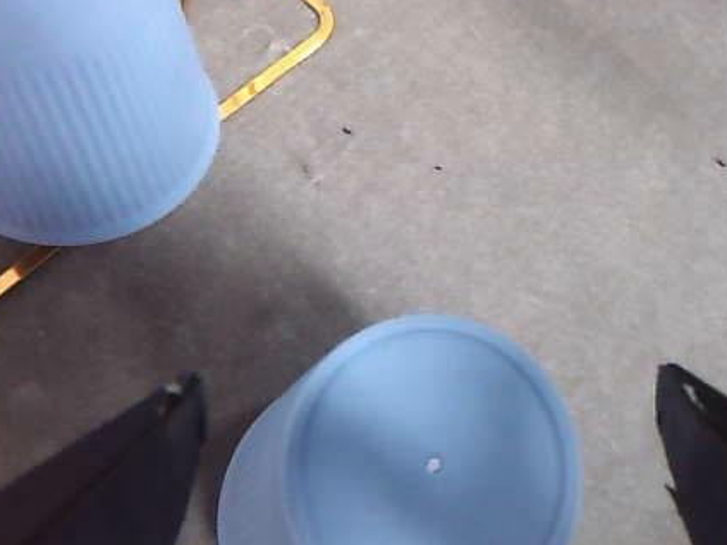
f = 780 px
[INFO] the mid cup side-to-side offset: 8.3 cm left.
[INFO] the mid cup depth: 16.1 cm.
